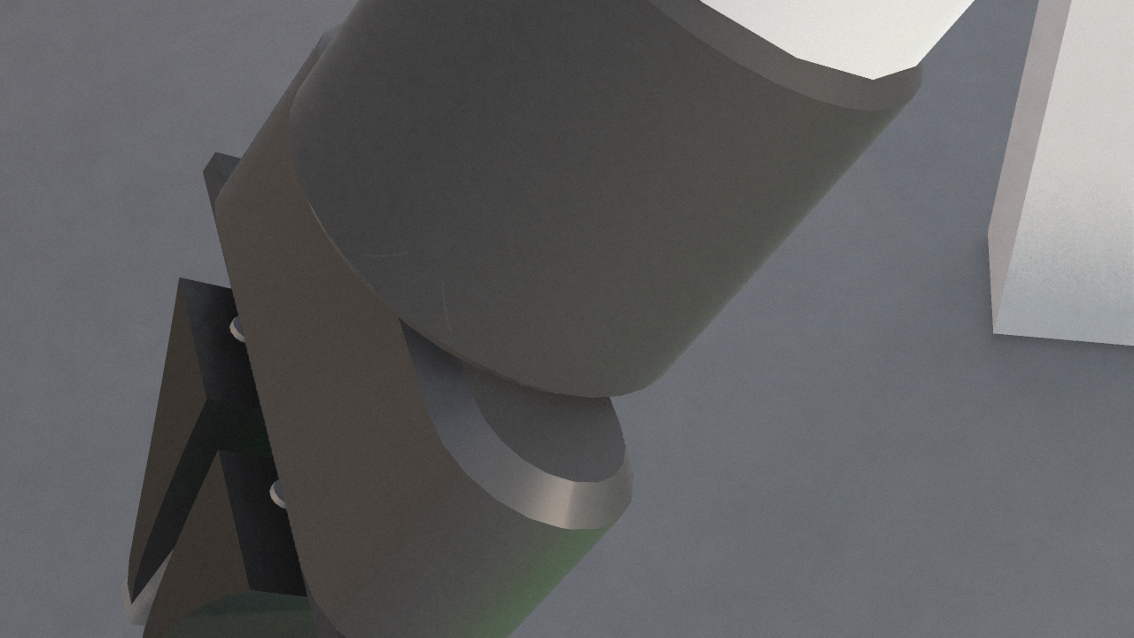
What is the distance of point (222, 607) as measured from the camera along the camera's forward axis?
12.32 inches

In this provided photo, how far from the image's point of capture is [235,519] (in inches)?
11.89

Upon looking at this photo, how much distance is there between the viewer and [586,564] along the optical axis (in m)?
1.852

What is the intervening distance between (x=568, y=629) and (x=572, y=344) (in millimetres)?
1556

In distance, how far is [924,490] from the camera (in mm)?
1921

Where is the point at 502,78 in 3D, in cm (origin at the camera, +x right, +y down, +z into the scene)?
(-0.8, -3.0, 24.8)

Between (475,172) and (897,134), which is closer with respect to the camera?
(475,172)

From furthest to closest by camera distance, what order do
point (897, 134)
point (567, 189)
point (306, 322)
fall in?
point (897, 134), point (306, 322), point (567, 189)

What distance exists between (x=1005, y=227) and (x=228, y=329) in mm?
1796

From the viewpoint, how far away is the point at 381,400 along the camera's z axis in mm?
279

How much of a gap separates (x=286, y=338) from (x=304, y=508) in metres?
0.029

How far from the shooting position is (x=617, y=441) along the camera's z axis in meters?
0.281

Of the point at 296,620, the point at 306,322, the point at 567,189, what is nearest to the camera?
the point at 567,189

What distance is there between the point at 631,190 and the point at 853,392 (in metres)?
1.785

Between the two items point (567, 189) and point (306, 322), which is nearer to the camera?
point (567, 189)

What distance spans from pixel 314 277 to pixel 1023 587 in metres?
1.626

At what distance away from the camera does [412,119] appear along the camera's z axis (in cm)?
25.8

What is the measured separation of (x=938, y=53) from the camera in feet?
7.907

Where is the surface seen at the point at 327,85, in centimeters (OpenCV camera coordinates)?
(-3.3, -3.2, 27.3)

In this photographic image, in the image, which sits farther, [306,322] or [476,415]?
[306,322]

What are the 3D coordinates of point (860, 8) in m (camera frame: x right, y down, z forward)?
(0.035, -0.037, 0.240)

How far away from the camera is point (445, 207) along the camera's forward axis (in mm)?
258

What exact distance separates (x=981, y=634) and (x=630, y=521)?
0.340m
